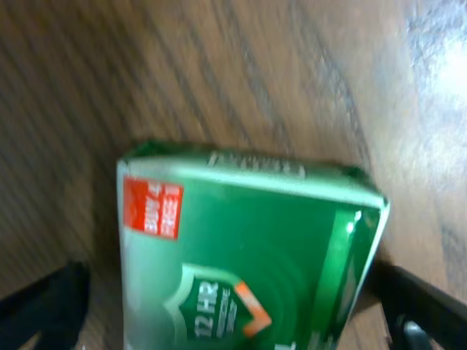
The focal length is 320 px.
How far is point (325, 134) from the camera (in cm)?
8.1
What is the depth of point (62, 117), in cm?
8.5
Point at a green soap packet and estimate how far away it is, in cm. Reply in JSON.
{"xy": [251, 228], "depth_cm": 6.2}
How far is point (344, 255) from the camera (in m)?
0.063
